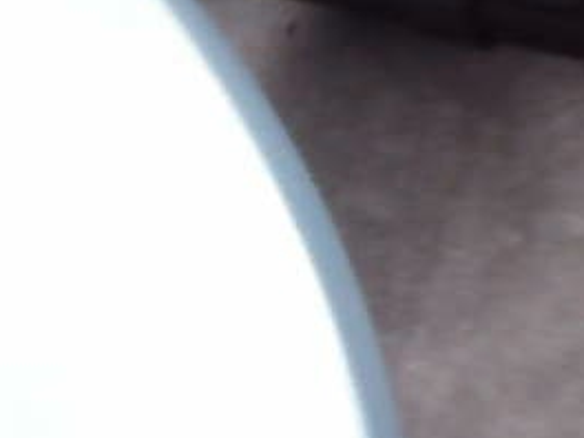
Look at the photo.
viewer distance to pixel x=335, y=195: 300 mm.
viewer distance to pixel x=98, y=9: 139 mm.
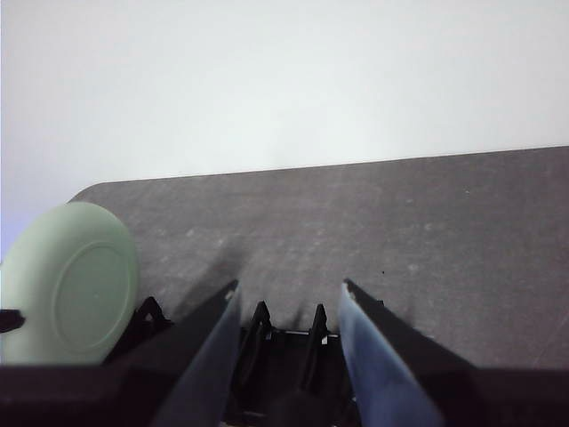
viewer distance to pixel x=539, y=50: 588 mm.
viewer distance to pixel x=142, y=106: 845 mm.
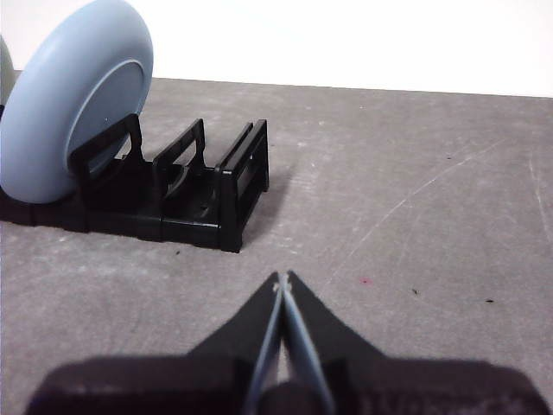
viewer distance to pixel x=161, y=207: 339 mm.
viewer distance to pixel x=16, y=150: 275 mm.
